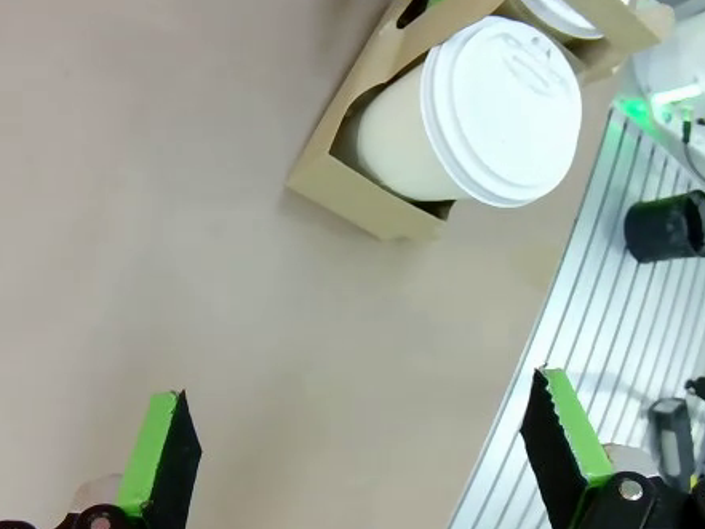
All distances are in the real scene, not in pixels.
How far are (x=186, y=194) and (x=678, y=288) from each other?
0.667 m

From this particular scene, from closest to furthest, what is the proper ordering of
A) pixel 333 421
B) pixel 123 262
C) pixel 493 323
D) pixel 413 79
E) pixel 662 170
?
pixel 413 79
pixel 123 262
pixel 333 421
pixel 493 323
pixel 662 170

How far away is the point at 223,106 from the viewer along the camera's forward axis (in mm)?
385

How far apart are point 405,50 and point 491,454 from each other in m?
0.459

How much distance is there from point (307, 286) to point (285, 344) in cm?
4.2

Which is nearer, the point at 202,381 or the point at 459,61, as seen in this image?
the point at 459,61

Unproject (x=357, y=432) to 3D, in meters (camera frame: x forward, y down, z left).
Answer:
(0.400, 0.119, -0.004)

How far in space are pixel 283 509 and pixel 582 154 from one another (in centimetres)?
39.2

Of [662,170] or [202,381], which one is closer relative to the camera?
[202,381]

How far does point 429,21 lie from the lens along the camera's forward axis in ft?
0.963

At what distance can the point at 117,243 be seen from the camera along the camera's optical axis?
35.4 centimetres

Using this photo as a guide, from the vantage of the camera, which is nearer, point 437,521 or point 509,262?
point 437,521

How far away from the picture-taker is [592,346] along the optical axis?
66.1cm

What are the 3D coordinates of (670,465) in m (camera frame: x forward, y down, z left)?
(0.672, 0.273, -0.432)

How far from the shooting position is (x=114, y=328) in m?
0.349

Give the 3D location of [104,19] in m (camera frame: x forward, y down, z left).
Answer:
(0.360, -0.173, 0.175)

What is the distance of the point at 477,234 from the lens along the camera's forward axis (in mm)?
448

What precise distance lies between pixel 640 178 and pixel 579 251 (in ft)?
0.503

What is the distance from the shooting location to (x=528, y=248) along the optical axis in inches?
18.29

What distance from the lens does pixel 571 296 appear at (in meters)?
0.657

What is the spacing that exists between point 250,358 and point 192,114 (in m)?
0.171

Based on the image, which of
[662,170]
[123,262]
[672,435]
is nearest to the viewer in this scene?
[123,262]

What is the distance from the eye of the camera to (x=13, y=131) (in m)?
0.334
